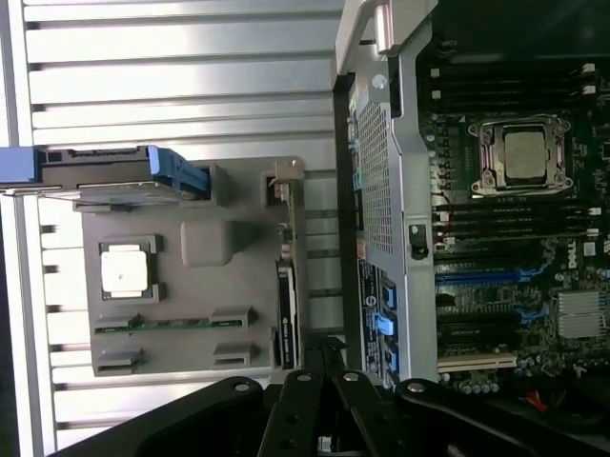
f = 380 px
### How much is the distance from the holder at pixel <205, 243> to the gpu at pixel <285, 318>?
Options: 10.3 cm | 6.1 cm | 17.3 cm
10.3 cm

### Guess how far the gpu at pixel <285, 318> is from the lens.
Options: 29.9 cm | 14.0 cm | 63.8 cm
29.9 cm

### depth from camera for the holder at pixel <205, 243>
Options: 23.2 cm | 12.8 cm | 7.1 cm
23.2 cm

### What's the camera depth reading for point <359, 21>?
Options: 45.3 cm | 23.3 cm
23.3 cm

